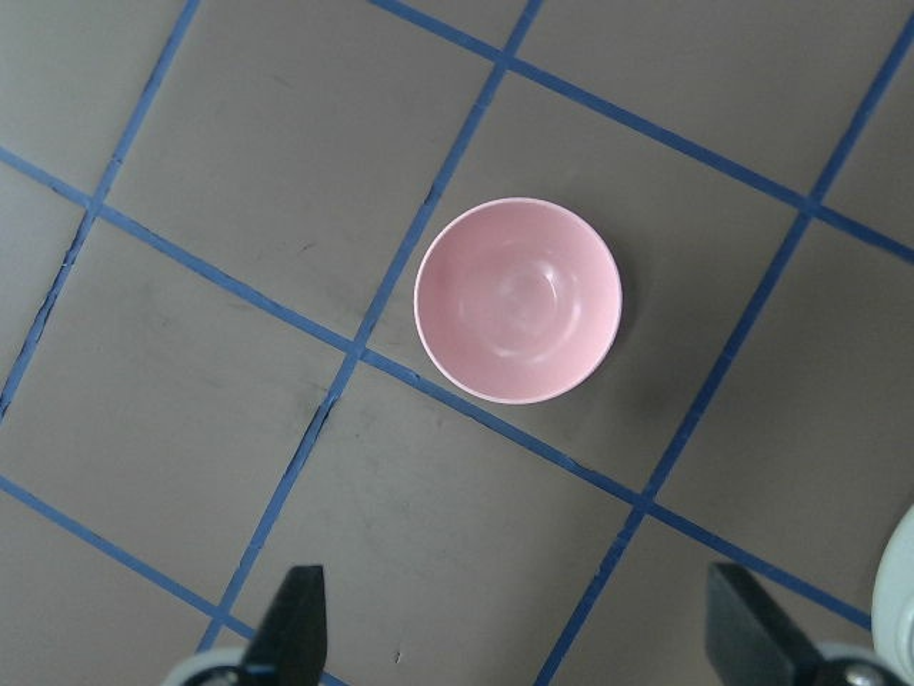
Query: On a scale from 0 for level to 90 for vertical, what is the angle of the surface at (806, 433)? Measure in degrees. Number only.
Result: 0
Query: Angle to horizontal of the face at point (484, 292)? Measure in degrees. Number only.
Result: 4
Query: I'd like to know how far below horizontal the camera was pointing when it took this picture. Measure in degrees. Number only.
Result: 82
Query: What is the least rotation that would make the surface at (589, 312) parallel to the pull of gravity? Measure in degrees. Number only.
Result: 36
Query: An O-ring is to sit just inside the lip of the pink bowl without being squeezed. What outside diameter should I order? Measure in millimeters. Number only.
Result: 126
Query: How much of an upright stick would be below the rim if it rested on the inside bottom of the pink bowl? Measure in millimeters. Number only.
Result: 48
